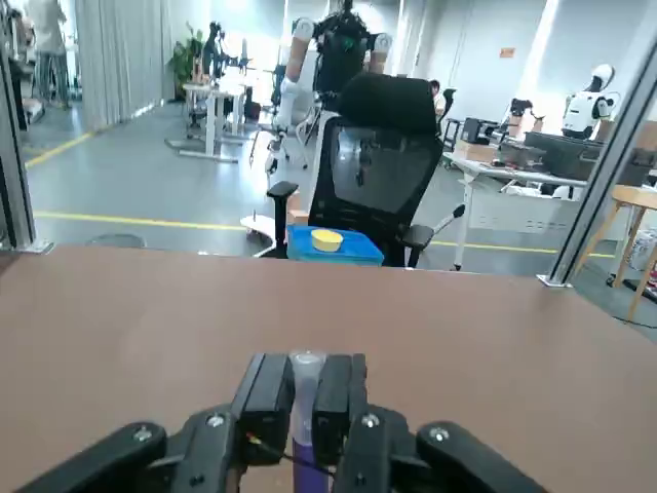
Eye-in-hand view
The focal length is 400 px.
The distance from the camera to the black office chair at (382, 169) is 1.67 metres.
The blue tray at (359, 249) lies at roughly 1.48 metres from the camera.
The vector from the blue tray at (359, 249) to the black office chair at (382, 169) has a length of 0.40 metres.
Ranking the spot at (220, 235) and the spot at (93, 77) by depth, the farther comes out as the spot at (93, 77).
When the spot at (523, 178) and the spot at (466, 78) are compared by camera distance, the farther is the spot at (466, 78).
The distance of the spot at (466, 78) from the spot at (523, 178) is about 4.09 metres.
